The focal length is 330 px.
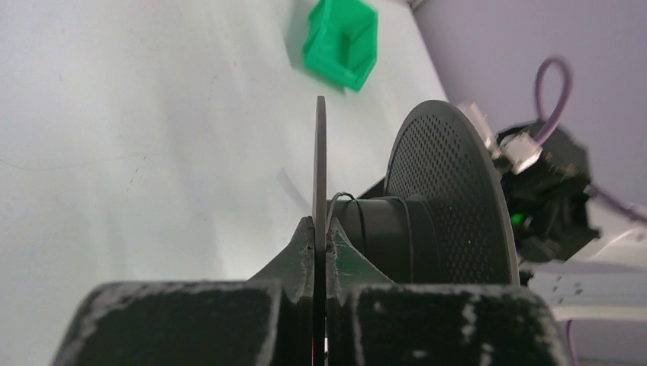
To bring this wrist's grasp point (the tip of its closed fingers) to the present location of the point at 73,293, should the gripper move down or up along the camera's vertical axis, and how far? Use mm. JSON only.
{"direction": "down", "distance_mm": 92}

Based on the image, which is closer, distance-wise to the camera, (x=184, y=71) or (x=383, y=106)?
(x=184, y=71)

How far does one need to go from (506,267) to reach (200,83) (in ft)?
1.57

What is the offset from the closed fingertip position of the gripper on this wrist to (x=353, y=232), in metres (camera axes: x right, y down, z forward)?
(0.015, 0.005, 0.014)

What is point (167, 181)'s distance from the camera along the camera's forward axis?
1.345 feet

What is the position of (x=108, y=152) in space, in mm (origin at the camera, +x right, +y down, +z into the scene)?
(-256, -36, 384)

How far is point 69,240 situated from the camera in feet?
1.11

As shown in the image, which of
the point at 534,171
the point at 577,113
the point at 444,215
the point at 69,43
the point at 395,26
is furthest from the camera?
the point at 395,26

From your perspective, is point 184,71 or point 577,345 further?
point 577,345

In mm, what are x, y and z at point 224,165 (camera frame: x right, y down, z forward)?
(-142, -26, 459)

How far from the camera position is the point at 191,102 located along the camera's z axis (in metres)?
0.46

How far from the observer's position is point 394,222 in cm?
16.8

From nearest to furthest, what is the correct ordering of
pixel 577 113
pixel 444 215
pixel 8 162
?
pixel 444 215
pixel 8 162
pixel 577 113

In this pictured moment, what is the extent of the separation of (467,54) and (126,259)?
2.940 ft

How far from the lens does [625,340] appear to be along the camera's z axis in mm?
678

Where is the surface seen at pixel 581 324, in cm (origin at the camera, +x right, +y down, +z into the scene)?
(57.8, 32.0, 73.7)

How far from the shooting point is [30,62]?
0.37m

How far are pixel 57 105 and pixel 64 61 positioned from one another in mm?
61

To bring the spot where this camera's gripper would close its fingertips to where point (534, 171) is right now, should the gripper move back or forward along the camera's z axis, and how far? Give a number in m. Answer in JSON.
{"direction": "forward", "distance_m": 0.126}

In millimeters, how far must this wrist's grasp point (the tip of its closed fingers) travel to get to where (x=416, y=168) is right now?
68

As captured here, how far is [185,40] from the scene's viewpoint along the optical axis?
0.49 meters

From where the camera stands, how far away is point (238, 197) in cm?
45.5

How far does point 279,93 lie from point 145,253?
32.4 centimetres

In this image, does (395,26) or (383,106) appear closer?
(383,106)

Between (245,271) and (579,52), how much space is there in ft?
2.60

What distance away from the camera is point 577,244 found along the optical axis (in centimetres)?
32.6

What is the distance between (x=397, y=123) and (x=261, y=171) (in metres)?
0.35
